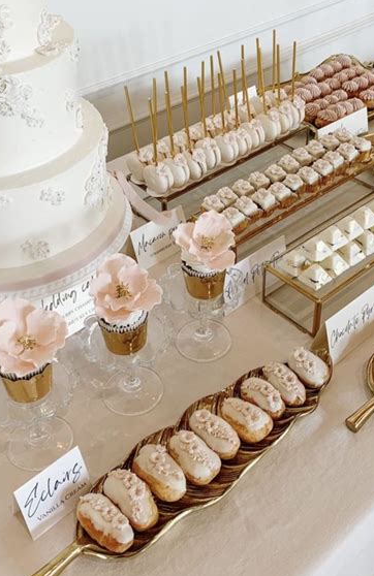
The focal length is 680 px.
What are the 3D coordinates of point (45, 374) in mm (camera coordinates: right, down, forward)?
(-171, 105, 834)

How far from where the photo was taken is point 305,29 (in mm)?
1984

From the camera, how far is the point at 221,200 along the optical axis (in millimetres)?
1222

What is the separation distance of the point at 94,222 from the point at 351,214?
457 millimetres

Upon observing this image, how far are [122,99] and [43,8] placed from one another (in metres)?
0.71

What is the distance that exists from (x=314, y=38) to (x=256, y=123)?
2.55ft

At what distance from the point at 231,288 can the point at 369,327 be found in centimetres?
23

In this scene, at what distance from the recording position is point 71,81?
0.96m

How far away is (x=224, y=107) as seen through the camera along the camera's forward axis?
149cm

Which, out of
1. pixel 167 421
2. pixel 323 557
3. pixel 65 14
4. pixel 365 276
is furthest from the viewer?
pixel 65 14

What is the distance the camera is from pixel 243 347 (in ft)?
3.52

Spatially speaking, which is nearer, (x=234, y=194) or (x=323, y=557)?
(x=323, y=557)

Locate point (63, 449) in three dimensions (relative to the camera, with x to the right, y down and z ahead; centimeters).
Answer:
(-17, 22, 94)

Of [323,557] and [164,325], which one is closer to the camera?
[323,557]

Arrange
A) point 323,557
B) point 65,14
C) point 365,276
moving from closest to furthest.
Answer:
1. point 323,557
2. point 365,276
3. point 65,14

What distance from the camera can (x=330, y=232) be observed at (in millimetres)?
1137

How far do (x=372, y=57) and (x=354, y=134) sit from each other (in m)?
0.99

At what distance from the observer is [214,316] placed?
1079mm

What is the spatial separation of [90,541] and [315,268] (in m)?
0.53

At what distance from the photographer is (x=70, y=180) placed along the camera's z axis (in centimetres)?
97

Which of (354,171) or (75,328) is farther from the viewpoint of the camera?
(354,171)

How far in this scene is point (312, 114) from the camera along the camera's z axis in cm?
151

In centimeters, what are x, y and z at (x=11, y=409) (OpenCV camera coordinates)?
(-23, 16, 92)
